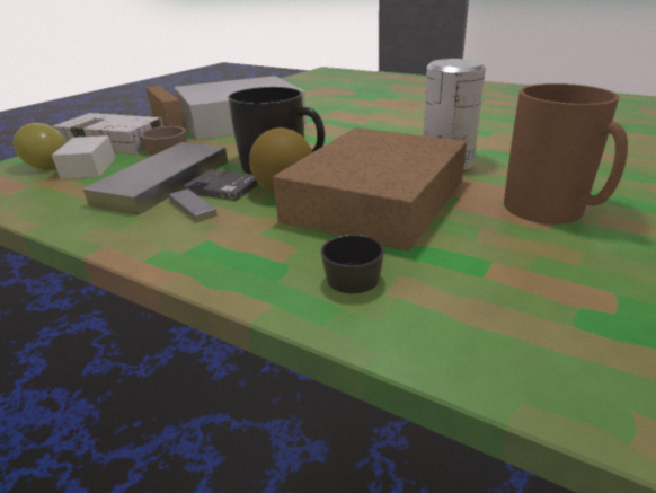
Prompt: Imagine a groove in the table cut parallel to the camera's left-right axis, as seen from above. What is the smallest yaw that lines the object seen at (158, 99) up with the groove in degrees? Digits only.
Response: 61

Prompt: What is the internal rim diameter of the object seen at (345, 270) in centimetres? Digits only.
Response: 4.6

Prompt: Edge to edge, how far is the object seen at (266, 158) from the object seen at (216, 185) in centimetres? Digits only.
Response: 1.1

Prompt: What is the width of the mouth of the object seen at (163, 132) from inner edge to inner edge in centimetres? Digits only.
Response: 5.2

